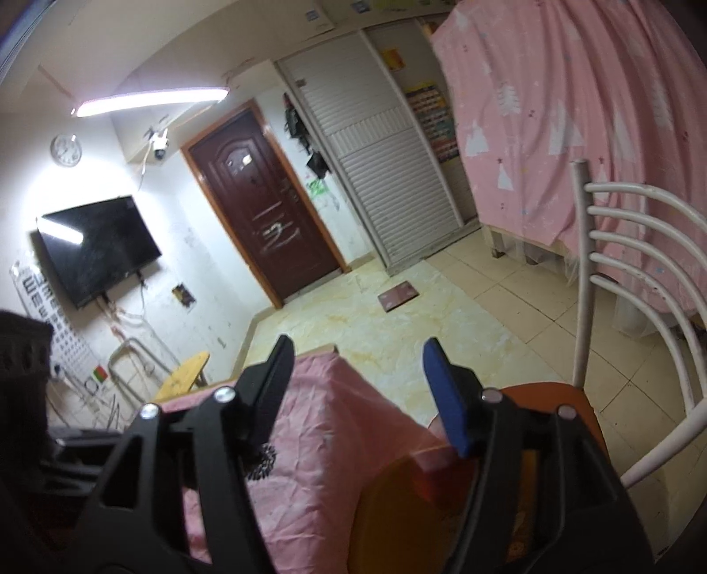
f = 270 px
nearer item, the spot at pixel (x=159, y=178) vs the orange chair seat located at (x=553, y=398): orange chair seat located at (x=553, y=398)
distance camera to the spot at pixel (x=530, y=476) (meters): 0.22
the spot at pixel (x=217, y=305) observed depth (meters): 2.27
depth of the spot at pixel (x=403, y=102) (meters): 1.78
